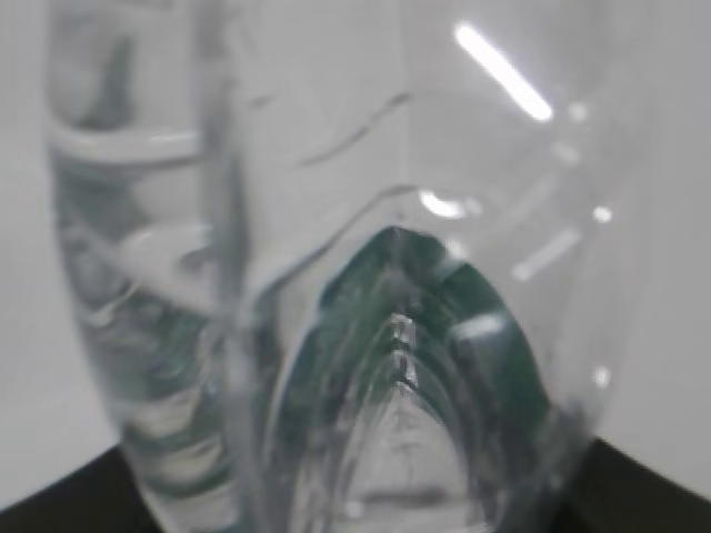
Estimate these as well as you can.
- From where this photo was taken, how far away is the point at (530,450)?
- Roughly 7.6 cm from the viewpoint.
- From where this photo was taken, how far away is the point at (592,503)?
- Roughly 6.3 cm from the viewpoint.
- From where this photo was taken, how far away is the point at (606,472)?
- Roughly 7.0 cm from the viewpoint.
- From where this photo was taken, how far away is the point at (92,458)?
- Roughly 32.5 cm from the viewpoint.
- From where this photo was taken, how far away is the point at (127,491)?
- Roughly 6.7 cm from the viewpoint.
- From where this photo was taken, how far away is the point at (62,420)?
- Roughly 29.7 cm from the viewpoint.
